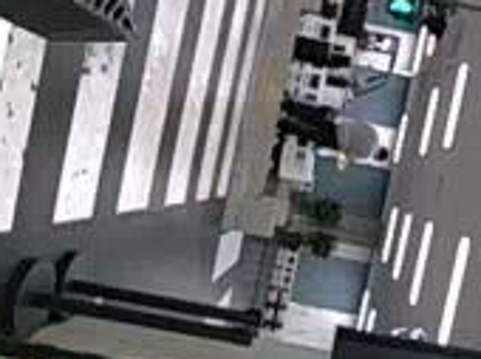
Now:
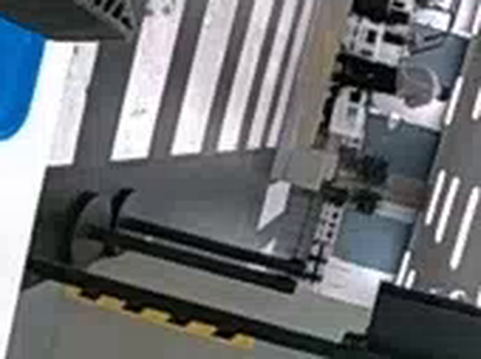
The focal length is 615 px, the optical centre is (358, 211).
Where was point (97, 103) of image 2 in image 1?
[35, 166]
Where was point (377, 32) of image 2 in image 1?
[320, 76]
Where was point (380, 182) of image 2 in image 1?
[334, 223]
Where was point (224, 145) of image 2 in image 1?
[172, 199]
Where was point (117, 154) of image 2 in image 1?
[59, 216]
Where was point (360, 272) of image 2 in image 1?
[320, 315]
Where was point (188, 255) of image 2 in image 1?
[138, 315]
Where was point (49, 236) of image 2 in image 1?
out of view
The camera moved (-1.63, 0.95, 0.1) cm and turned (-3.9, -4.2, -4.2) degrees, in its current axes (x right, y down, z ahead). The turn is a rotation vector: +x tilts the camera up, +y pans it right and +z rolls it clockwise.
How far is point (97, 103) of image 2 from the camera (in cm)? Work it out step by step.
Match in image 1: (35, 166)
Lens distortion: small
Without the rotation = (35, 166) rotated by (3.9, 4.2, 4.2) degrees = (94, 105)
Disparity in x = 94 - 97 = -3 px, too small to triangulate
Estimated depth: about 219.1 cm
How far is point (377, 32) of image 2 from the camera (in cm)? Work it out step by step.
Match in image 1: (320, 76)
Lens distortion: small
Without the rotation = (320, 76) rotated by (3.9, 4.2, 4.2) degrees = (377, 31)
Disparity in y = 31 - 32 = -1 px, too small to triangulate
Estimated depth: about 820.5 cm
